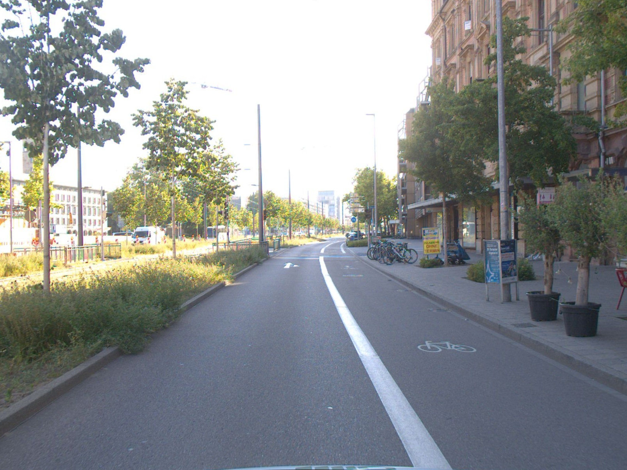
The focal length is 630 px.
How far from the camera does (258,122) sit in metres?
42.8

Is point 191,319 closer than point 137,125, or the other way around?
point 191,319

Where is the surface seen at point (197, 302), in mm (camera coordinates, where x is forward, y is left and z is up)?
(13460, 2460, -1365)

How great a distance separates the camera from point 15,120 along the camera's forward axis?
932 cm

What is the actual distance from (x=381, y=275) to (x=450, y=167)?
6.31 meters

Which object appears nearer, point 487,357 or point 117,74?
point 487,357

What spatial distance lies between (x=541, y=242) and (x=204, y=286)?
9.41 m

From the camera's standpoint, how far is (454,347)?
8757mm

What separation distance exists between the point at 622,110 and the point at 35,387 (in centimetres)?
935

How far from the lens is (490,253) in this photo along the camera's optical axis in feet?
44.9

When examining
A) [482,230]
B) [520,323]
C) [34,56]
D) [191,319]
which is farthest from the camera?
[482,230]

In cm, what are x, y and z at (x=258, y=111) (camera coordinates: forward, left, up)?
(4279, 374, 797)

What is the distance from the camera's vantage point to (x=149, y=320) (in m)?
8.41

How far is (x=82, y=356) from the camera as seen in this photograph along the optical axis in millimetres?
7034

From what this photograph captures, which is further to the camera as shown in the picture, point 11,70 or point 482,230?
point 482,230

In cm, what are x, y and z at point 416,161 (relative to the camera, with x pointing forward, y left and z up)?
(2666, -435, 297)

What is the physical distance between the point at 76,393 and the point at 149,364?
1381 mm

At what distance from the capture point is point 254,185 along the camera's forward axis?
42.7 m

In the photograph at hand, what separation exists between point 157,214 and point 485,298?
170 ft

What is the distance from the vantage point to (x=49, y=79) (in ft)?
28.3

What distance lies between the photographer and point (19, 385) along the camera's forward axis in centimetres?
595

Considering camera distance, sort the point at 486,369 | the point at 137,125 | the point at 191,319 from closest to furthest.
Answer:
the point at 486,369 < the point at 191,319 < the point at 137,125

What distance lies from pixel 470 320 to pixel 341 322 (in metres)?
2.51
